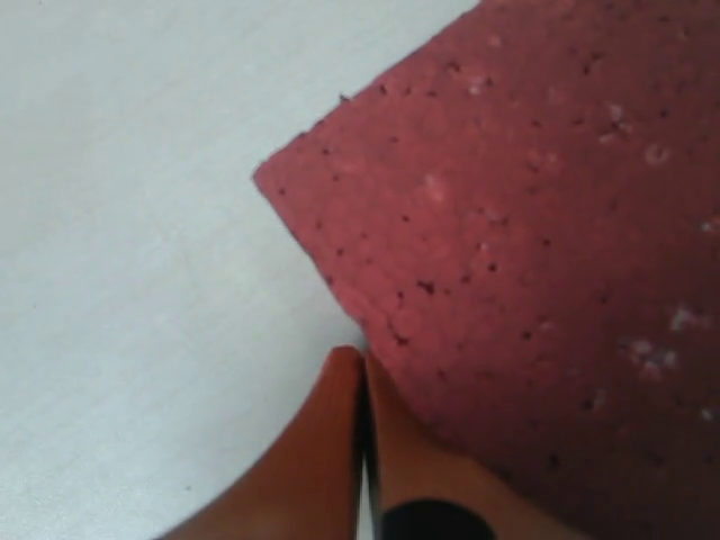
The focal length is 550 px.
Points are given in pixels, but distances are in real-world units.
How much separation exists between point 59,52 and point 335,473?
12.6 cm

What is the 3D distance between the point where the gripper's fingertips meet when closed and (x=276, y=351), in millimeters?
23

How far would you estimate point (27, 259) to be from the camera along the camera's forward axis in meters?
0.134

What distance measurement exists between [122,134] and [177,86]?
1.8cm

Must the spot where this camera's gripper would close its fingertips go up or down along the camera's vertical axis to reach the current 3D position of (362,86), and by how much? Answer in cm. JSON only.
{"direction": "up", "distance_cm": 7.0}

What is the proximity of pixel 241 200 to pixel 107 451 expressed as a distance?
2.56 inches

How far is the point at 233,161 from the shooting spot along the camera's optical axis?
133 millimetres

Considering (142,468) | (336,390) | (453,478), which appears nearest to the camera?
(453,478)

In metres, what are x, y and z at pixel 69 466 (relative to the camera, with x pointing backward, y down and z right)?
(-0.128, 0.051, -0.066)

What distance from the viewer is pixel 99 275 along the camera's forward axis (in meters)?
0.133

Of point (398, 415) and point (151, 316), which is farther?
point (151, 316)

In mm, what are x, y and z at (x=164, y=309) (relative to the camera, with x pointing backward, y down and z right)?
(-130, 15, -45)

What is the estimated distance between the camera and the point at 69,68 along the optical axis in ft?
0.456

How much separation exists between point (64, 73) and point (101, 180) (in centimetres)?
2.9

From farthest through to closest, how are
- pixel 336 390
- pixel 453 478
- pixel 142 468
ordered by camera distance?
pixel 142 468 → pixel 336 390 → pixel 453 478

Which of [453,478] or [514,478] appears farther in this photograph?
[514,478]

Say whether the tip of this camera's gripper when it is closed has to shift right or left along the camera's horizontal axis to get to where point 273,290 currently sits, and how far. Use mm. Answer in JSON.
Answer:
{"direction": "left", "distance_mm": 21}

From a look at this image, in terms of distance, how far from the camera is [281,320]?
0.420 feet

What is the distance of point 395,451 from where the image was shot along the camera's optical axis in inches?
3.04

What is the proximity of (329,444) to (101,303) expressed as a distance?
0.257ft

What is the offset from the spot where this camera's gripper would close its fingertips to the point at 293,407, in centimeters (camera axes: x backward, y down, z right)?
(-0.6, 0.5, -1.6)

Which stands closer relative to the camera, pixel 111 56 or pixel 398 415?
pixel 398 415

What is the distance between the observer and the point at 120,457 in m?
0.127

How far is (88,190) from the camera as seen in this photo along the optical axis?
13.5 cm

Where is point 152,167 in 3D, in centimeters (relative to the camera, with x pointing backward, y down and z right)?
(-13.5, -1.9, -5.0)

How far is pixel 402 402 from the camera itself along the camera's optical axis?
9.2cm

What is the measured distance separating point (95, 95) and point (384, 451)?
0.369 feet
